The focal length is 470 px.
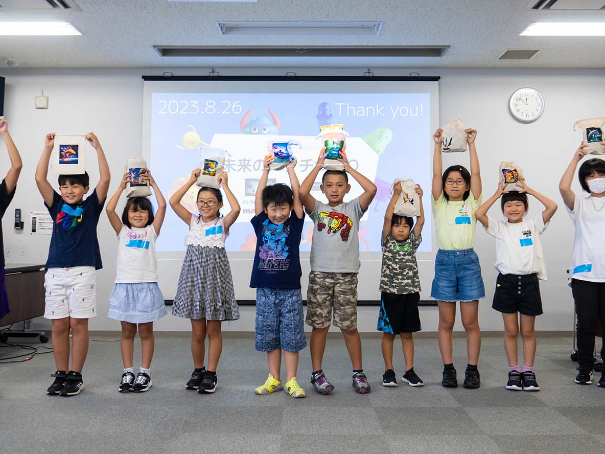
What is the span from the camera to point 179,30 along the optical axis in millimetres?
4394

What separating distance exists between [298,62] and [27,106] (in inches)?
120

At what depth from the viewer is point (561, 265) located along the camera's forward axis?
5.21m

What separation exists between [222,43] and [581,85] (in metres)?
3.95

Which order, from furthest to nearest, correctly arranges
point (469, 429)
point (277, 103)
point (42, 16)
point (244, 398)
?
point (277, 103) → point (42, 16) → point (244, 398) → point (469, 429)

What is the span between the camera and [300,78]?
511 centimetres

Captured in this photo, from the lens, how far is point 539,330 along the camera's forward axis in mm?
5168

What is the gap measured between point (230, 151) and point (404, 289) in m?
2.71

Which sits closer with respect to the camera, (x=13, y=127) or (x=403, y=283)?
(x=403, y=283)

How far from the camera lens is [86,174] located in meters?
3.02

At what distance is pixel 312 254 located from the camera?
3038mm

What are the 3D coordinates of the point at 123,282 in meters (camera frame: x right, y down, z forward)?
(-1.14, 0.36, 2.99)

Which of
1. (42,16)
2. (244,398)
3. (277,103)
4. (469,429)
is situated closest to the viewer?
(469,429)

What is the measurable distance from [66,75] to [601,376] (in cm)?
570

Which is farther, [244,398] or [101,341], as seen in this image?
[101,341]

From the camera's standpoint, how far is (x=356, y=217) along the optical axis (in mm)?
3049

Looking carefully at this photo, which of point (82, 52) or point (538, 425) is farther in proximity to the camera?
point (82, 52)

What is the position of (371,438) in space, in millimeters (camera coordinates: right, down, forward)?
(323, 998, 2245)

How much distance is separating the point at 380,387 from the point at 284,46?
339 centimetres

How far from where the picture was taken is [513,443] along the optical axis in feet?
7.25

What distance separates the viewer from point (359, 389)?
9.62ft

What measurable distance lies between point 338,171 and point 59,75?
3.93m

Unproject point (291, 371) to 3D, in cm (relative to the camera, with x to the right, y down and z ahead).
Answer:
(-7, 88, 290)
